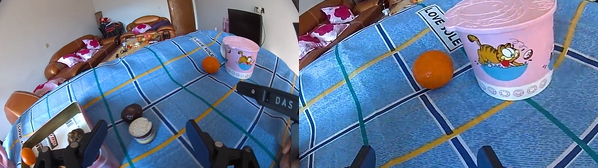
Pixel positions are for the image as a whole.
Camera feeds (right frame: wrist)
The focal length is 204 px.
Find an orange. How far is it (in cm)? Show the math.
Pixel: (433, 69)
Edge pixels: (413, 74), (453, 64)
Apparent span = √((453 − 413)² + (74 − 64)²) = 41 px
Actual span ≈ 4.6 cm
Distance from the camera = focal length × actual span / apparent span = 204 × 4.6 / 41 = 22.9 cm
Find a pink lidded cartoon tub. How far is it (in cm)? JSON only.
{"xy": [509, 40], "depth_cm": 13.6}
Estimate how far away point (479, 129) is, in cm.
17.1
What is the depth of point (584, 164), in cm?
10.7
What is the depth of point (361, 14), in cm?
275.7
